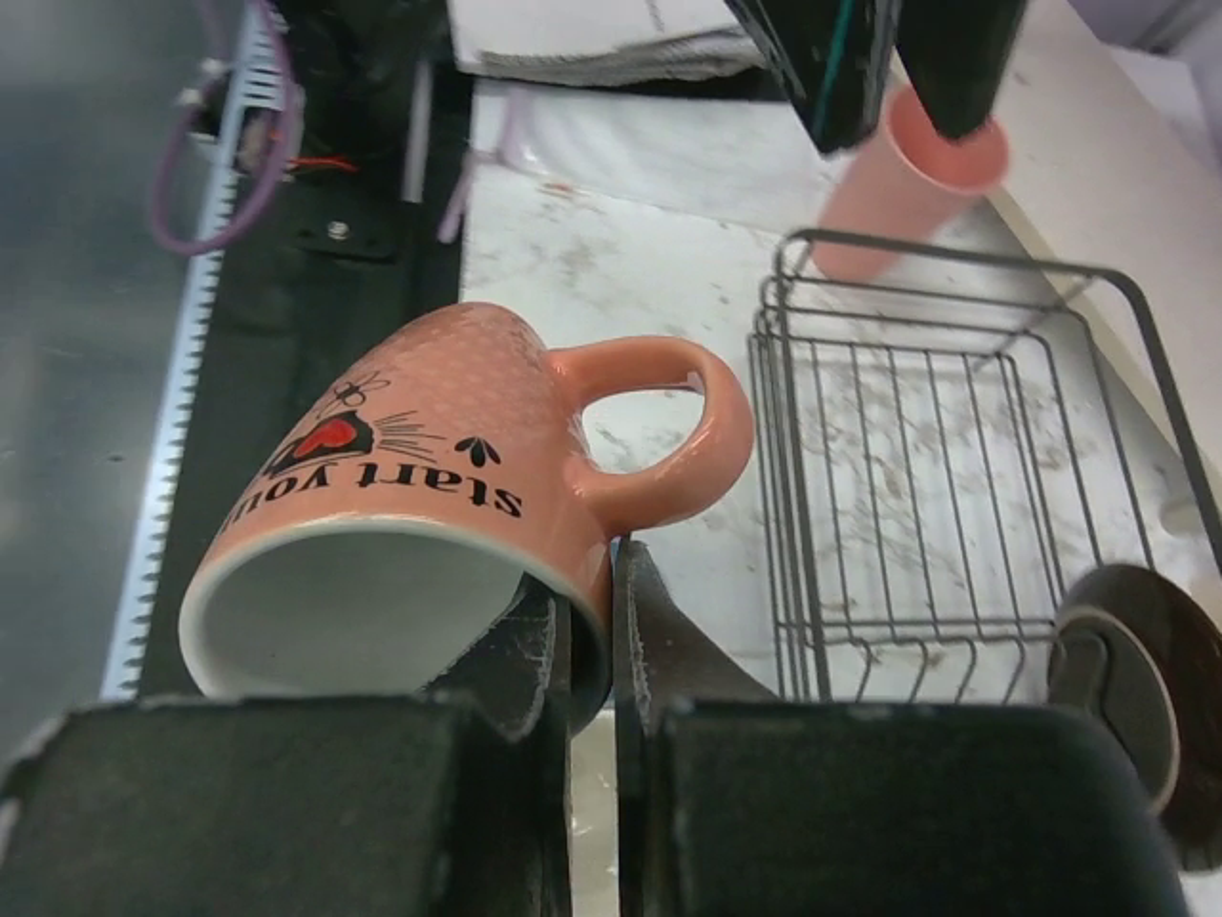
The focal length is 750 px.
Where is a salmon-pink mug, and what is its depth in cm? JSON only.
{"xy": [434, 482], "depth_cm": 10.7}
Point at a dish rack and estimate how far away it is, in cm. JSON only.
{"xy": [951, 434], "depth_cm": 53.8}
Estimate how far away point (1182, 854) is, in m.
0.367
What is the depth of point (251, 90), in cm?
49.9
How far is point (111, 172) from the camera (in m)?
0.459
